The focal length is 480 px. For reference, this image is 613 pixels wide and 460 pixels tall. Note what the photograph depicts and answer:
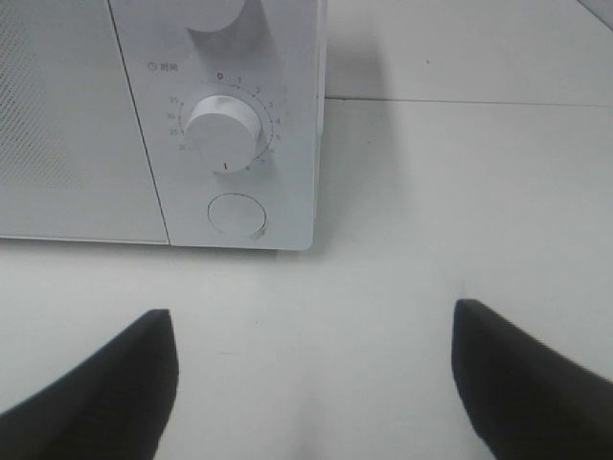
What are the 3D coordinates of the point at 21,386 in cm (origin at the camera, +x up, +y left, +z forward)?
(-2.7, 4.5, 7.6)

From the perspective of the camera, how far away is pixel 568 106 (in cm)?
53.7

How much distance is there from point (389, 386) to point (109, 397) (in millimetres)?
192

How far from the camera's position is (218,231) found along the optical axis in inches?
11.69

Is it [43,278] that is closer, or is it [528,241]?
[43,278]

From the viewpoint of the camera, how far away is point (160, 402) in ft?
0.387

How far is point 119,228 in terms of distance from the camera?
0.302 metres

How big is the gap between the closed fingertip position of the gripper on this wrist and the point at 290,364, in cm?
14.8

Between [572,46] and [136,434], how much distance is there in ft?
2.539

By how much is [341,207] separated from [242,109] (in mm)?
153

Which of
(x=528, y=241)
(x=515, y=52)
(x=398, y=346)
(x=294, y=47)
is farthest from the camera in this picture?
(x=515, y=52)

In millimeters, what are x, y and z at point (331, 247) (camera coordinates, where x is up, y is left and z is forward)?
(-24, -17, 334)

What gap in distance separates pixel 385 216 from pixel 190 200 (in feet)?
0.505

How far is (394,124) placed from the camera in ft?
1.575

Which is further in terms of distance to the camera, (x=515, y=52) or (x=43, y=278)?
(x=515, y=52)

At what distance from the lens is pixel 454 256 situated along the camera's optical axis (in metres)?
0.337

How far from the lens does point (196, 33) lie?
8.65 inches

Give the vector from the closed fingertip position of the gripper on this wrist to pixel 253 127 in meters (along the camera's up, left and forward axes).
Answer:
(0.074, 0.027, 0.118)

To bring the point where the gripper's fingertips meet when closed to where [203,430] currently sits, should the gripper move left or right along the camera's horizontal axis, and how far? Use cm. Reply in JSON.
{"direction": "left", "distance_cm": 4.9}

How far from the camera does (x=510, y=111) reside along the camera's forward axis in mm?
519

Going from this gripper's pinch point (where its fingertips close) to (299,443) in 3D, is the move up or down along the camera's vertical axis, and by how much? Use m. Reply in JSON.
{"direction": "down", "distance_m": 0.077}

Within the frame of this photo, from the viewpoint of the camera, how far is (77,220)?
0.301 meters

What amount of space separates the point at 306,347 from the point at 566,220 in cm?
24.1

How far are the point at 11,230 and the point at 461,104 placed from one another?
434 mm

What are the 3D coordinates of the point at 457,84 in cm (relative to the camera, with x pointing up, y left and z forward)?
(15.1, -17.6, 56.5)

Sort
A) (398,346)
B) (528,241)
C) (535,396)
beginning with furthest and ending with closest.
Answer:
(528,241), (398,346), (535,396)
